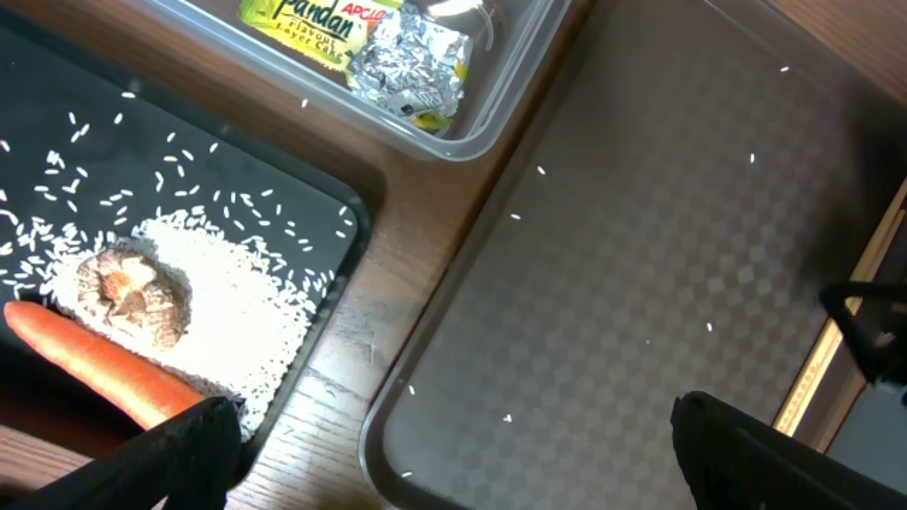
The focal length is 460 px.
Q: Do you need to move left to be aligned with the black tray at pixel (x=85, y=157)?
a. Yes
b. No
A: a. Yes
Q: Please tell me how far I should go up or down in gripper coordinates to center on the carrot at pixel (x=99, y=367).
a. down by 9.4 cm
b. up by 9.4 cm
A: a. down by 9.4 cm
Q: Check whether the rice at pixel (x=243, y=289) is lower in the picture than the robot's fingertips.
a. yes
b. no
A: b. no
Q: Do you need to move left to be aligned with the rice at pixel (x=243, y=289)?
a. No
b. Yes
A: b. Yes
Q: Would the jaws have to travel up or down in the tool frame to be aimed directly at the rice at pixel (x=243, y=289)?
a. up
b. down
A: b. down
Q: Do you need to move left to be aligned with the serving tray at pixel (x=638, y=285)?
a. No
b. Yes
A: a. No
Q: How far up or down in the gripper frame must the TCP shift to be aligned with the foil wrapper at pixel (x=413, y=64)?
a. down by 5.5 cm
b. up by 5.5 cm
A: b. up by 5.5 cm
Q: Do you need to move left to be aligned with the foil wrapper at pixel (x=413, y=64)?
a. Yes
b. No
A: a. Yes
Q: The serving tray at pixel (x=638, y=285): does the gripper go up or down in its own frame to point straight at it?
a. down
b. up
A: a. down
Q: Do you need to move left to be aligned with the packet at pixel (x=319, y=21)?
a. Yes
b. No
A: a. Yes
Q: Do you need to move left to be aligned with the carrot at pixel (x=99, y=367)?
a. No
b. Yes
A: b. Yes
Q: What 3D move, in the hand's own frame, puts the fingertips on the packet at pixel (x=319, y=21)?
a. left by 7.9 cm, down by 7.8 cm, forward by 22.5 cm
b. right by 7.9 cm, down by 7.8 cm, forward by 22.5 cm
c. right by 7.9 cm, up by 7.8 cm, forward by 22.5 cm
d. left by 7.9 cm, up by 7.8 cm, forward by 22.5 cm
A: d. left by 7.9 cm, up by 7.8 cm, forward by 22.5 cm
